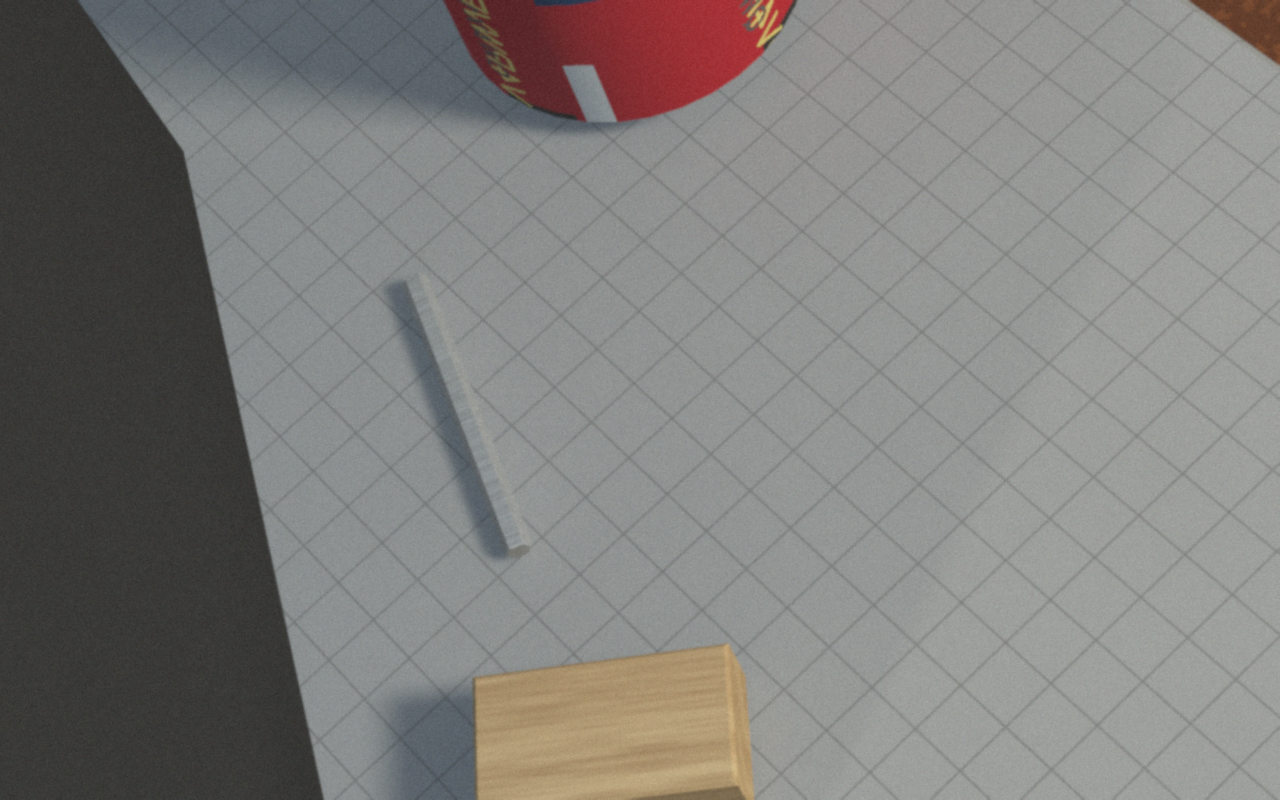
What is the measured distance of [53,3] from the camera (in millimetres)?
472

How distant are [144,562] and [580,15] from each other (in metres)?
0.133

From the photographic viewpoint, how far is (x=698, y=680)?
44.2 centimetres

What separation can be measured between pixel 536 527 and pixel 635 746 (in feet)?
0.183

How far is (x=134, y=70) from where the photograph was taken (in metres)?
0.548

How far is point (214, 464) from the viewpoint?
47.1 cm

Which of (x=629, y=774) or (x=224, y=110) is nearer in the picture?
(x=629, y=774)

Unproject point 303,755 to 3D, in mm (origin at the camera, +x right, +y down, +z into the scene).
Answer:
(-57, 61, 462)

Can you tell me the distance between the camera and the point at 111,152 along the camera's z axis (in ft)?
1.561

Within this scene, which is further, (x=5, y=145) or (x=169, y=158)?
(x=169, y=158)

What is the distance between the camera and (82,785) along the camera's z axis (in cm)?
34.3

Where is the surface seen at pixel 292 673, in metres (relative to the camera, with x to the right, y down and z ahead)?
(-0.061, 0.048, 0.475)

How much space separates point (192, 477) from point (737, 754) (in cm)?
10.2

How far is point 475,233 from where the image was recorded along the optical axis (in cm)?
51.2

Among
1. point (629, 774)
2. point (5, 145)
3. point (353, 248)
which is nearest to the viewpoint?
point (5, 145)

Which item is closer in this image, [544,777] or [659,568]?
[544,777]

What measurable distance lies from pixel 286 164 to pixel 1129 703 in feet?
0.647

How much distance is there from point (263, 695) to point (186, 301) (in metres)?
0.083

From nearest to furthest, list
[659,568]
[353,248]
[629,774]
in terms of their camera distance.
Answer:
[629,774]
[659,568]
[353,248]

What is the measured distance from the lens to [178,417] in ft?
1.502

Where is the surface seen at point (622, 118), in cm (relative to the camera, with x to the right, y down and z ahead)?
(-0.3, -5.3, 50.7)

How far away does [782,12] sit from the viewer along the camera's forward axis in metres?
0.507

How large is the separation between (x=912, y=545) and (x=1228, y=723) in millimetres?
61
